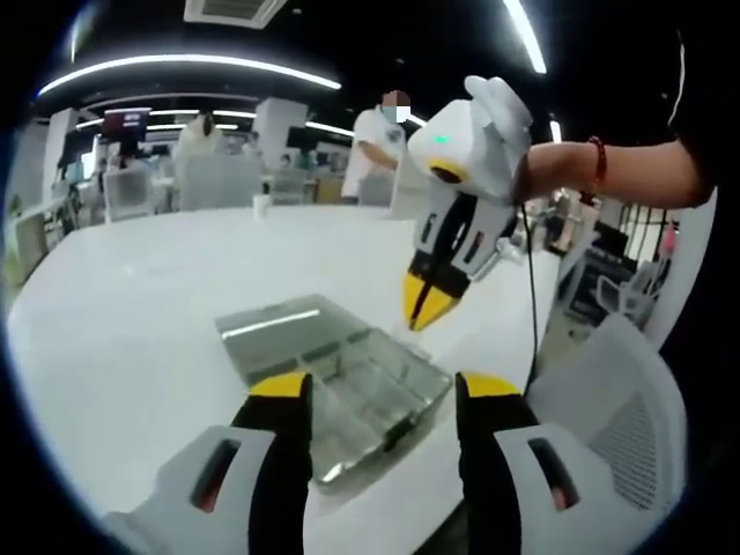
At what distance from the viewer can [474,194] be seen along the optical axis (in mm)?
173

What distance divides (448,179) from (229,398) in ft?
0.907

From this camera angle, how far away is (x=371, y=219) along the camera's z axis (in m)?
1.144

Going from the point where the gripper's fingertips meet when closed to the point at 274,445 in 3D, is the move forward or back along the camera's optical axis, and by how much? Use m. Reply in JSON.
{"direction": "back", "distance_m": 0.069}

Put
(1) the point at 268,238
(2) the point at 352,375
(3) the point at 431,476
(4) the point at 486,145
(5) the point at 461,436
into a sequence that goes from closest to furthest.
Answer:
(5) the point at 461,436 → (4) the point at 486,145 → (3) the point at 431,476 → (2) the point at 352,375 → (1) the point at 268,238

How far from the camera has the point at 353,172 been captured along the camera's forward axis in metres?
1.618

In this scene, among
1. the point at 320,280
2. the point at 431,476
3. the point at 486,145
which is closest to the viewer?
the point at 486,145

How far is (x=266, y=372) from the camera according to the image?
0.197 meters

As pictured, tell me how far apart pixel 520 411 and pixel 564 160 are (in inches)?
8.15

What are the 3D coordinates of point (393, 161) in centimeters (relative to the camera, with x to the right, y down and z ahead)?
(8.9, -70.9, 150.7)

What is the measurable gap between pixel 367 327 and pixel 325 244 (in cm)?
43.3

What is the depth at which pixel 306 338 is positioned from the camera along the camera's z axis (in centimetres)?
27.9

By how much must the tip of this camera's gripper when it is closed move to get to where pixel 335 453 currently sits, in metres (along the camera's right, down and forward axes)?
(-0.036, 0.111, 0.044)

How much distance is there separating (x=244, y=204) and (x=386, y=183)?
942 millimetres

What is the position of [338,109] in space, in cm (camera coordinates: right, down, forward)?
(-88.9, -339.6, 437.6)

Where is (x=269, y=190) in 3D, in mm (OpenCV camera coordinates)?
(-1366, -981, 2727)

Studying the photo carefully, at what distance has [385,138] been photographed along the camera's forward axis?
148.5 cm

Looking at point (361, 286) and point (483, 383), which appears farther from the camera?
point (361, 286)

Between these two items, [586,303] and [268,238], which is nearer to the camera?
[268,238]

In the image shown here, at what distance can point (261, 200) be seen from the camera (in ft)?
2.772

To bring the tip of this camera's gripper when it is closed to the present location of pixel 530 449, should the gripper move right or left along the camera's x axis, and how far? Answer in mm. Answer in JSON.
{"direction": "right", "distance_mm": 46}

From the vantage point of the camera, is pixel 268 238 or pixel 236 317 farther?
pixel 268 238

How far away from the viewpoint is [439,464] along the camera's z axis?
169 millimetres

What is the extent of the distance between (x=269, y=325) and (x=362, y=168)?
1.476 meters

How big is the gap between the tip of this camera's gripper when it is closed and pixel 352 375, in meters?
0.162

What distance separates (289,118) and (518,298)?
530.8 cm

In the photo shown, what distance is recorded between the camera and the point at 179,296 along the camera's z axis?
31.1 centimetres
